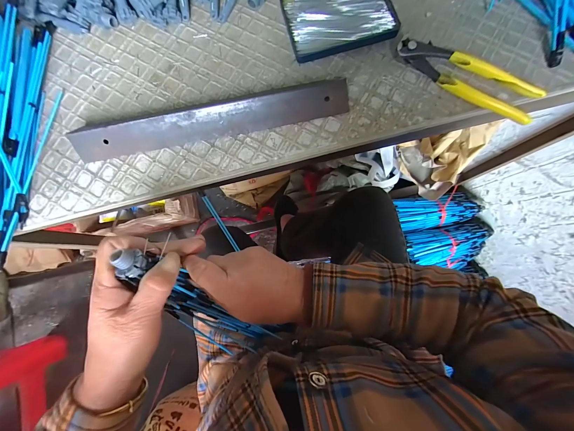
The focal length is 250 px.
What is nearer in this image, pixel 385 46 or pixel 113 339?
pixel 113 339

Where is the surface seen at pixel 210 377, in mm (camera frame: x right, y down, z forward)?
(-125, 264, 413)

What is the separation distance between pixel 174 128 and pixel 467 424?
13.81 inches

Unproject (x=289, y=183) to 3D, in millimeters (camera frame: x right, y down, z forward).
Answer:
(12, -127, 1001)

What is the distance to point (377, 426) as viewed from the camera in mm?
154

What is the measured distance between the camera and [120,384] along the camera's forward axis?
19.9cm

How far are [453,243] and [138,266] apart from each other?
902 mm

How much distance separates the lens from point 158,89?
0.316 metres

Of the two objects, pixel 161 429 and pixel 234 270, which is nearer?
pixel 234 270

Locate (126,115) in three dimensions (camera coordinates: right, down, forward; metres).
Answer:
(-0.198, -0.123, 0.312)

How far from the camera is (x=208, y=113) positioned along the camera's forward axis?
283 mm

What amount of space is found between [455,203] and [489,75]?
2.152 ft

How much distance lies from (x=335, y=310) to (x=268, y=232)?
2.669ft

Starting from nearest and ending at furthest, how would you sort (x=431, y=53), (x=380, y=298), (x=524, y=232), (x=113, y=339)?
(x=113, y=339), (x=380, y=298), (x=431, y=53), (x=524, y=232)

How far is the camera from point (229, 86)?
12.33 inches

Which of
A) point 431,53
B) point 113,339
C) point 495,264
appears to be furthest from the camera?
point 495,264

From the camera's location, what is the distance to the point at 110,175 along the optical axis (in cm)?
30.1

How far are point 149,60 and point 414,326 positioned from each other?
0.430 m

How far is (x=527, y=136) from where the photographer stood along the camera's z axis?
0.647m

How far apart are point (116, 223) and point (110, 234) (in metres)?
0.056

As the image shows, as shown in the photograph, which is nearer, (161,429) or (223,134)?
(223,134)

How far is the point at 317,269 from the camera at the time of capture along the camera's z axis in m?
0.266

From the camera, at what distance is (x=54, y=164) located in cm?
30.5
